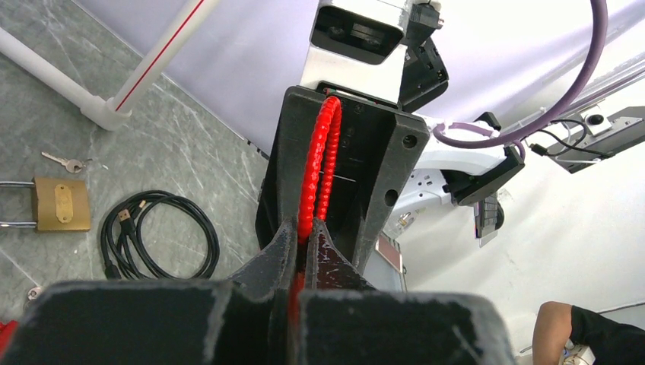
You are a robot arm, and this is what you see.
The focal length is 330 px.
[request] What's the spatial distance between the spot at pixel (597, 89) and the spot at pixel (592, 223)? In cm, please. Round it. Return JSON.
[reply] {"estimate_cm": 89}
[request] I want the one farther from the camera, the spot at pixel (38, 239) or the spot at pixel (594, 336). Return JSON.
[reply] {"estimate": "spot at pixel (594, 336)"}
[request] Tell me the distance from the viewpoint to the spot at pixel (354, 71). In cm, please. Round it. Return JSON.
[reply] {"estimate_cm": 19}
[request] From this vantage point, how far off is the spot at pixel (192, 184)? In cm, please. Round it. Return JSON.
[reply] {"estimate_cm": 56}
[request] Find the depth of the spot at pixel (597, 89). In cm, please. Round it. Return JSON.
[reply] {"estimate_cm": 68}
[request] how far away is the spot at pixel (413, 273) from the camera in this shot
In cm, please. Round it. Return JSON.
[reply] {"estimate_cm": 157}
[request] What's the z-distance of the spot at pixel (592, 223) from the camera? In cm, please. Round it. Return JSON.
[reply] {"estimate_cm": 131}
